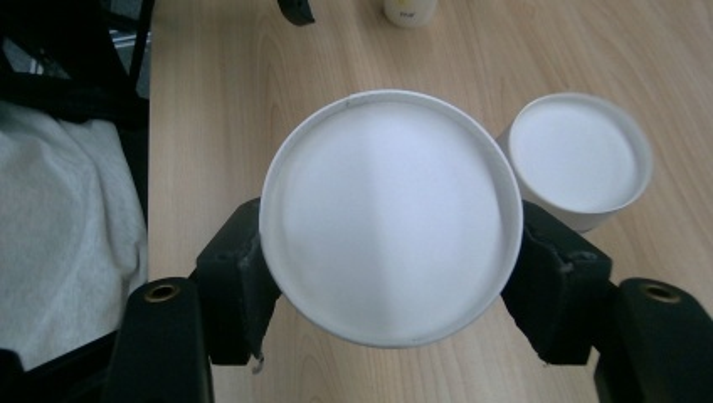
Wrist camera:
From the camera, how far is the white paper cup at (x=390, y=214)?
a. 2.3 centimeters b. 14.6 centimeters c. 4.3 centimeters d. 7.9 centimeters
d.
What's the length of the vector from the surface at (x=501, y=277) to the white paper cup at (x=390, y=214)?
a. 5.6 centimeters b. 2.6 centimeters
b.
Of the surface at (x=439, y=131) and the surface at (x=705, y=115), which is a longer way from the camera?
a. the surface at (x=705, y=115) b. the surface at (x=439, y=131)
a.
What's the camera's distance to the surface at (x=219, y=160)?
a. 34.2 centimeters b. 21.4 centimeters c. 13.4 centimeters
a.
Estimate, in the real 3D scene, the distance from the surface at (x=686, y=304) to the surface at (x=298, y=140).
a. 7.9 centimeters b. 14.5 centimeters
a.
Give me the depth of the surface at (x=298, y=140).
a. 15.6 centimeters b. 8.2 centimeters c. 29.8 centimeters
b.
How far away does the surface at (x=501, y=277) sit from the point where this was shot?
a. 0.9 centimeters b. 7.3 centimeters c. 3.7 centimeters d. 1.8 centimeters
b.
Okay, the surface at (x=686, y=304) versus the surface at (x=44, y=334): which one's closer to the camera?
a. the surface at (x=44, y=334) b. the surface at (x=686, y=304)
b.
